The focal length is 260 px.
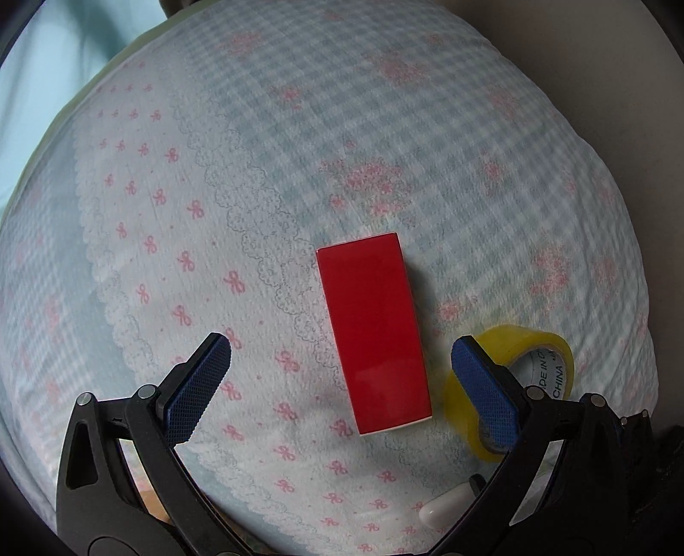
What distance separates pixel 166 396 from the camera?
6.3cm

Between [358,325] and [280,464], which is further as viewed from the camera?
[280,464]

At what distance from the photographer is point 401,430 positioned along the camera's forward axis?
0.152m

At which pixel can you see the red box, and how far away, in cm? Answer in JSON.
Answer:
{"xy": [374, 332], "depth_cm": 12.1}

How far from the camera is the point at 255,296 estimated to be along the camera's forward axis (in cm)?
15.8

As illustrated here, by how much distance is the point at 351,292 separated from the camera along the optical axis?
4.83 inches

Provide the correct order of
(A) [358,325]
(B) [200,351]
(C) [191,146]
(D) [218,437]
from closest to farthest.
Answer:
(B) [200,351] → (A) [358,325] → (D) [218,437] → (C) [191,146]

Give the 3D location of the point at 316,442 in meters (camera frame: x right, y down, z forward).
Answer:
(-0.018, 0.125, 0.150)

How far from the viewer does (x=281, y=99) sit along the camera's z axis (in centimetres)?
17.3

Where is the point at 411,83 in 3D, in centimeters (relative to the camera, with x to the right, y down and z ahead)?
(5.8, -14.7, 17.5)

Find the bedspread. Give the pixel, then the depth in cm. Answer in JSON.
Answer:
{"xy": [428, 128], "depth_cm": 17.0}

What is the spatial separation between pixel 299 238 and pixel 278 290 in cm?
3.5

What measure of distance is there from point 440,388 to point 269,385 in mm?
114

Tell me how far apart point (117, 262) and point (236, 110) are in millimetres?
157

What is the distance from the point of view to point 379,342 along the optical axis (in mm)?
121

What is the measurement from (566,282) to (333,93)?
0.789 ft

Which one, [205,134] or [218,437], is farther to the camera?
[205,134]

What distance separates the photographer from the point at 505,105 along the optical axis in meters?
0.178

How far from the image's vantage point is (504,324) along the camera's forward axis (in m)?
0.157
